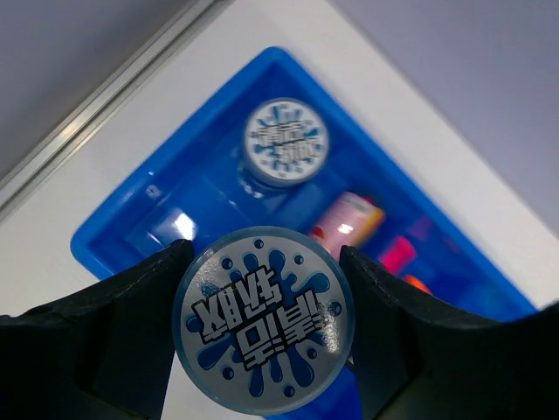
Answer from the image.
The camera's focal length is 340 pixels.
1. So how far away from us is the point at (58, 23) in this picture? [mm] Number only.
245
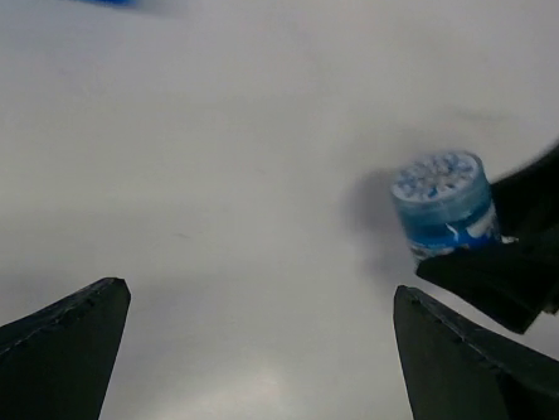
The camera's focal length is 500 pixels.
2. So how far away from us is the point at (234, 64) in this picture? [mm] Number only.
350
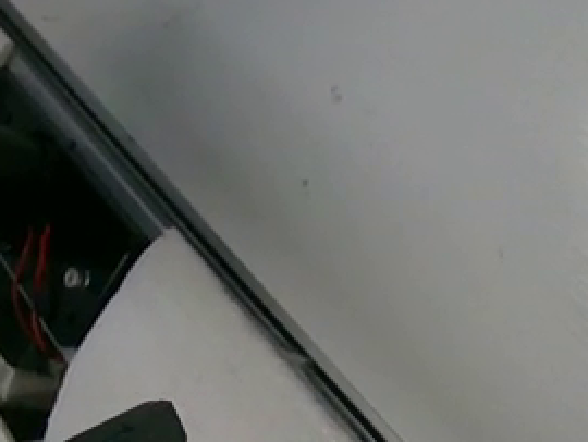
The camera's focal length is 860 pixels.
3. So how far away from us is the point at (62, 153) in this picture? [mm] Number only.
483
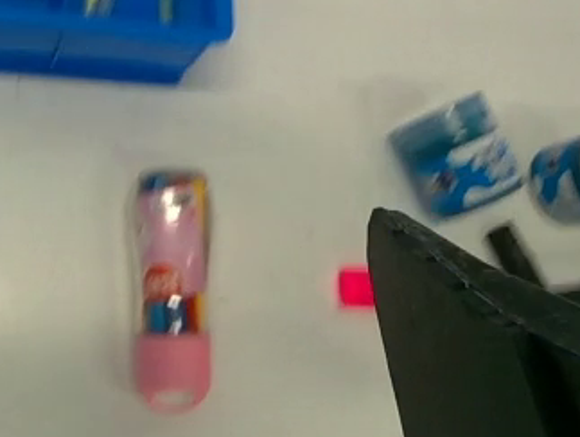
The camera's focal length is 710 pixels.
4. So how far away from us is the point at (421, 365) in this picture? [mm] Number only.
119
